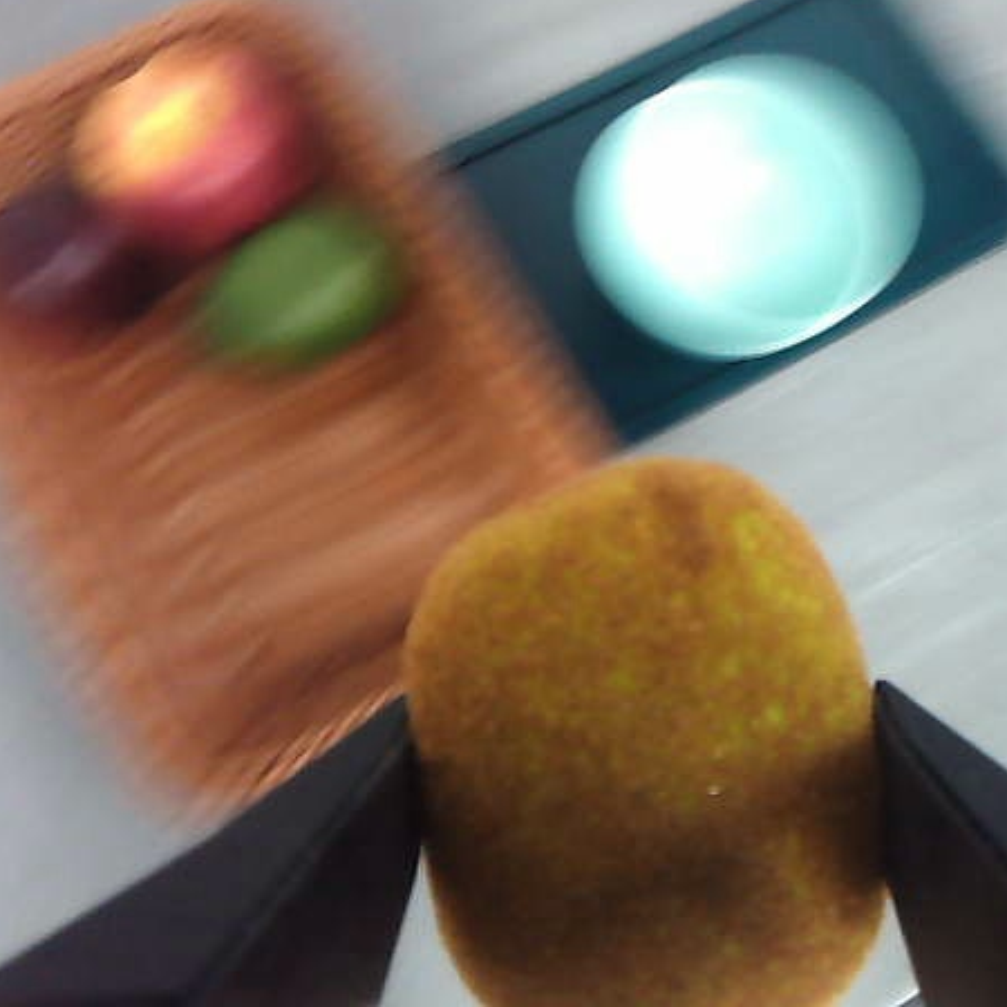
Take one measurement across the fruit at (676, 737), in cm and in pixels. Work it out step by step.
Real size: about 4.8 cm
Endpoints: (421, 757), (872, 722)
Size in the image = sqrt((872 - 421)^2 + (757 - 722)^2) = 452 px
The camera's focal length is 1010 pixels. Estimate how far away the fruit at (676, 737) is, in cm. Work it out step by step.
Depth = focal length * real size / size in the image = 1010 * 4.8 / 452 = 10.7 cm
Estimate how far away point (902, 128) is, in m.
0.48
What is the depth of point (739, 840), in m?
0.10
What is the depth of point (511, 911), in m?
0.10
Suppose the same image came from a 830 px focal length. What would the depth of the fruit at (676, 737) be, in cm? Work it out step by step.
Depth = focal length * real size / size in the image = 830 * 4.8 / 452 = 8.8 cm
